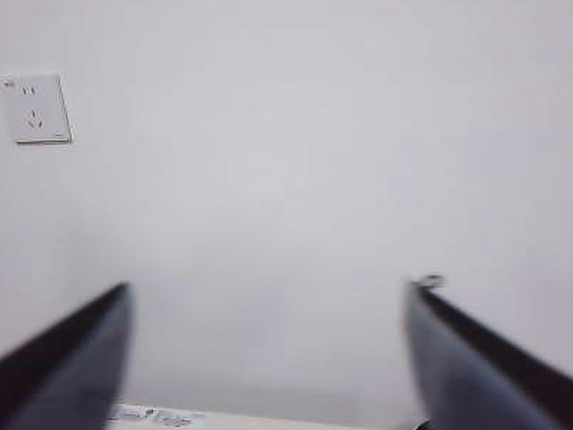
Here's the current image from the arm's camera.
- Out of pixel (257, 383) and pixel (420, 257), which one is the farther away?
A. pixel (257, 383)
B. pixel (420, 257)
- A
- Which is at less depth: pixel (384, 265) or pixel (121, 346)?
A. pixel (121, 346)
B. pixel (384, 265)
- A
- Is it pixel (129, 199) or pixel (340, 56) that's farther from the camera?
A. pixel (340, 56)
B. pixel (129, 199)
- B
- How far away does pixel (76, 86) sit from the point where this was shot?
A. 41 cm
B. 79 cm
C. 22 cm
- B
